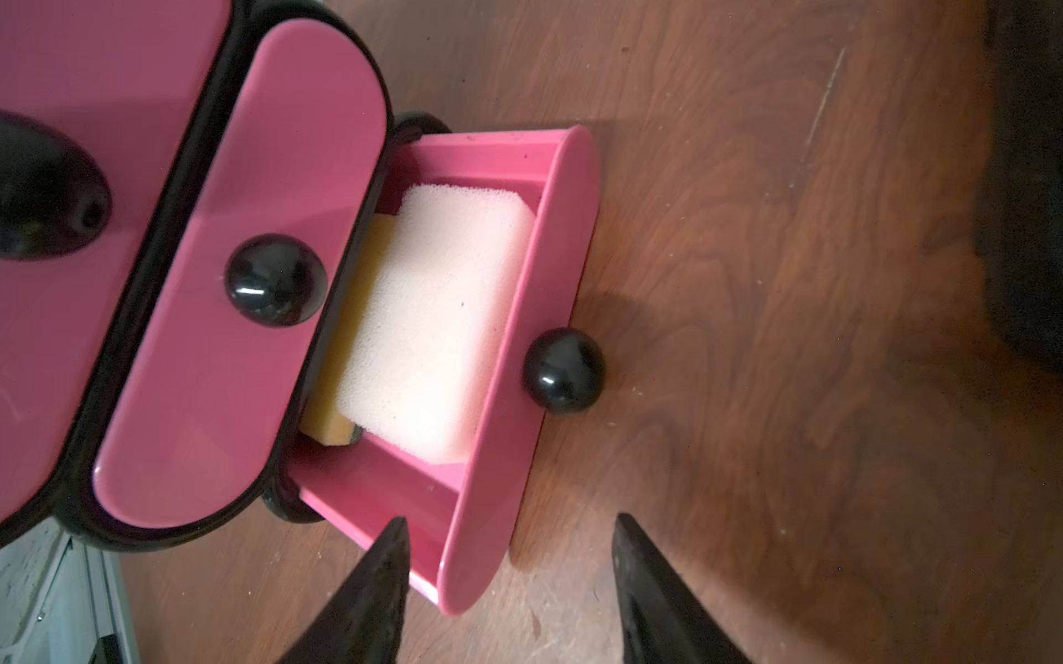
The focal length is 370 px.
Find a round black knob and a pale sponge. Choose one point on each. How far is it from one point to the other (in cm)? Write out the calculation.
Round black knob: pixel (562, 361), depth ≈ 12.9 cm
Pale sponge: pixel (444, 257), depth ≈ 16.2 cm
Gap in the image plane ≈ 6.1 cm
Depth gap = 16.2 − 12.9 = 3.3 cm
Total distance = √(gap in the image plane² + depth gap²) = √(6.1² + 3.3²) = 6.9 cm
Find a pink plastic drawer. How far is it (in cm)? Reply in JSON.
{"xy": [363, 482], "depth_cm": 17.3}
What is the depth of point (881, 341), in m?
0.111
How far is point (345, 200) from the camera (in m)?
0.151
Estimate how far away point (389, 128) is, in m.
0.161
